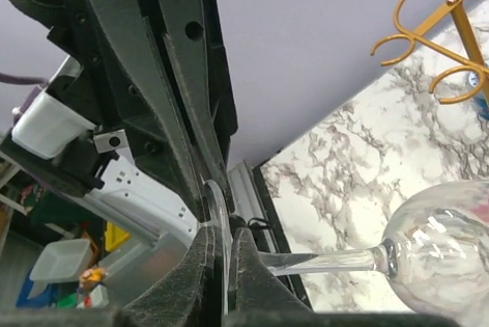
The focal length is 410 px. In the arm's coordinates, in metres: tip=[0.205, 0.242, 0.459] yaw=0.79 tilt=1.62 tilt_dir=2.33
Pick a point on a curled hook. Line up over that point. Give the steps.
Curled hook: at (470, 67)
Where the gripper would land: below the image
Gap right in the image ≈ 0.115 m
Gap up in the image ≈ 0.155 m
Image right, in the arm's axes = (cos(yaw), sin(yaw)) = (cos(0.79), sin(0.79)) = (0.704, 0.710)
Image up, in the arm's axes = (-sin(yaw), cos(yaw)) = (-0.710, 0.704)
Move = gap right × image right + gap up × image up = 0.115 × (0.704, 0.710) + 0.155 × (-0.710, 0.704) = (-0.029, 0.191) m
Target = tip + move = (0.205, 0.242) + (-0.029, 0.191) = (0.176, 0.433) m
Length of the move = √((-0.029)² + 0.191²) = 0.193 m
Already lined up (within 0.02 m)? 0.193 ≥ 0.02, so no
